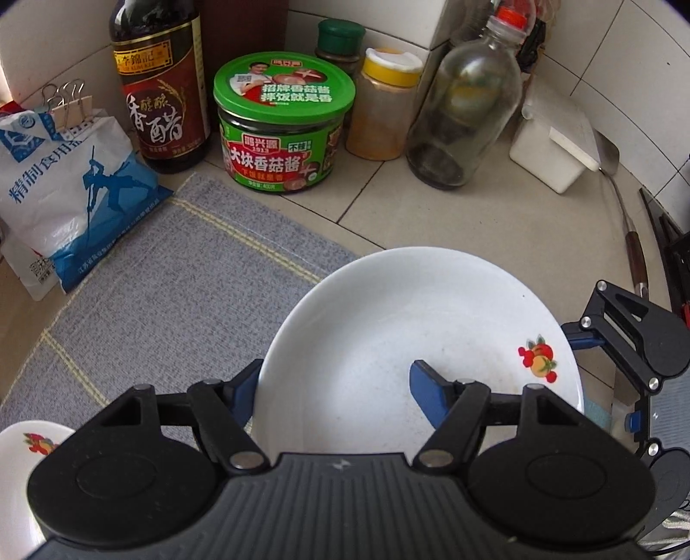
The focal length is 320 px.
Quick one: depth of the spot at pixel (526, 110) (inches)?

In this image, the depth of the spot at pixel (526, 110) is roughly 10.4 in.

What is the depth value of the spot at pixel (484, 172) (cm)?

Along the camera's viewing axis, the spot at pixel (484, 172) is 30.4 cm out.

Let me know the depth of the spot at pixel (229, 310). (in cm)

Seen from the camera, the spot at pixel (229, 310) lies at a depth of 18.9 cm.

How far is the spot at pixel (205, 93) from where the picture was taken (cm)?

Along the camera's viewing axis, the spot at pixel (205, 93) is 20.2 cm out.

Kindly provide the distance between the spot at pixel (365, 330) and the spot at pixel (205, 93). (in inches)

The estimated distance from the spot at pixel (205, 93) to the spot at pixel (365, 330) is 8.5 in.

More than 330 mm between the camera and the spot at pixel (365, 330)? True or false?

False.

